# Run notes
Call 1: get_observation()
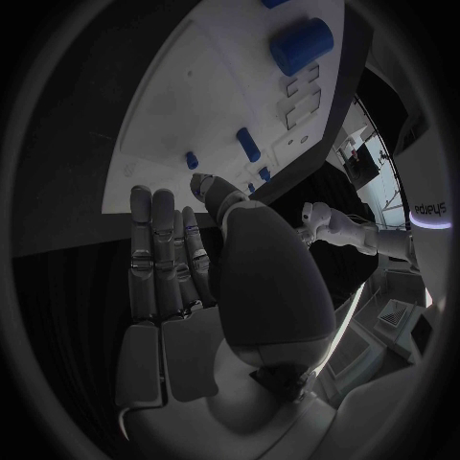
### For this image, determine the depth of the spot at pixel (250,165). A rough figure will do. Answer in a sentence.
It's about 251 millimetres away.

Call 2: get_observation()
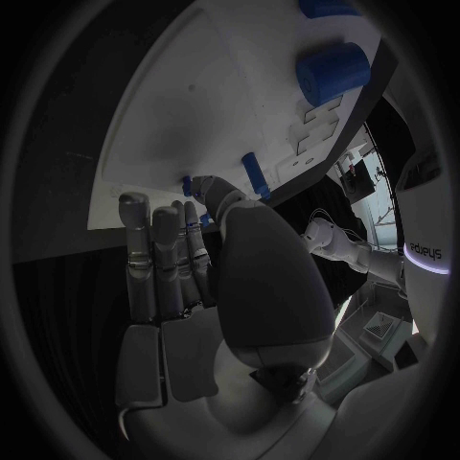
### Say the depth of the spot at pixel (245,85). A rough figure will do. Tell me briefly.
Looks like 66 millimetres.

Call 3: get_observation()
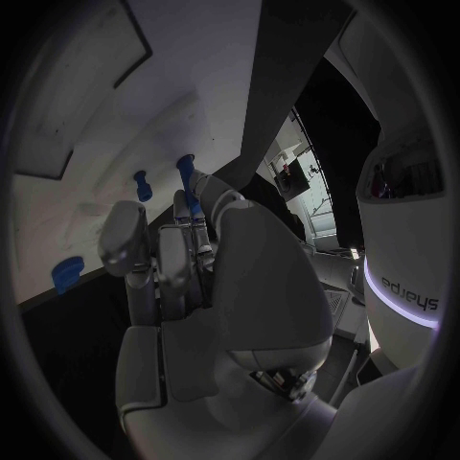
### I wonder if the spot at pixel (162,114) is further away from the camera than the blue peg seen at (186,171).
No

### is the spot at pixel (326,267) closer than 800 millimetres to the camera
Yes

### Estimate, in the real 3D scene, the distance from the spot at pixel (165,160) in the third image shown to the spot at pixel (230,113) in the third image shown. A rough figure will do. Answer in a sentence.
I get 74 millimetres.

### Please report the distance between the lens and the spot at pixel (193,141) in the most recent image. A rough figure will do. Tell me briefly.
Estimated at 113 millimetres.

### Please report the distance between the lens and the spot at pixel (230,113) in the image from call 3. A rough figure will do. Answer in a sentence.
The depth is 110 millimetres.

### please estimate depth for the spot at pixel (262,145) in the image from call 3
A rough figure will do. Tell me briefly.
Close to 257 millimetres.

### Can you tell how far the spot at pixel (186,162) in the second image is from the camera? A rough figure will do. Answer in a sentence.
That's 105 millimetres.

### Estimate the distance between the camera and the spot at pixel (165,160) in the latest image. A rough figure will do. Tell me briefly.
About 109 millimetres from the camera.

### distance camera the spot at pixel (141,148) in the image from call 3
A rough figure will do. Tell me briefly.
About 76 millimetres from the camera.

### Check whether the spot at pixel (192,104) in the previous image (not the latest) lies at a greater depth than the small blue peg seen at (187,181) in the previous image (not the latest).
No

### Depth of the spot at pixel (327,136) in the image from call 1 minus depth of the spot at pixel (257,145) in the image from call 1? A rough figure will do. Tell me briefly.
88 millimetres farther.

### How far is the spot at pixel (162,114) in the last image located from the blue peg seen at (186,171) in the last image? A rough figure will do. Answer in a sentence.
The distance is about 56 millimetres.

